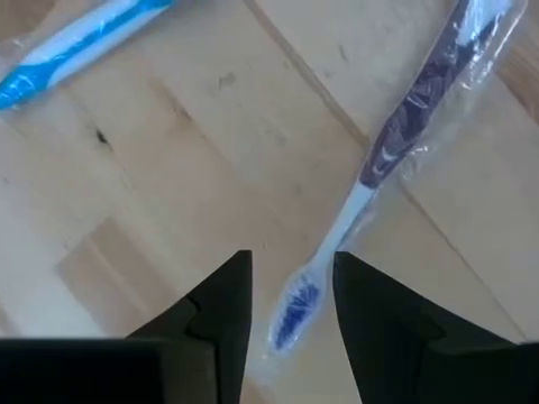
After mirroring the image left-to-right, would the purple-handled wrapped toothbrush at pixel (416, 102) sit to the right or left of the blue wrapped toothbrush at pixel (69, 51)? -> Left.
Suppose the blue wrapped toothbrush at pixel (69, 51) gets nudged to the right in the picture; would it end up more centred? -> Yes.
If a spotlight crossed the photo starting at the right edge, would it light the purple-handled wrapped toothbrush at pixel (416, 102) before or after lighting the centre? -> Before.
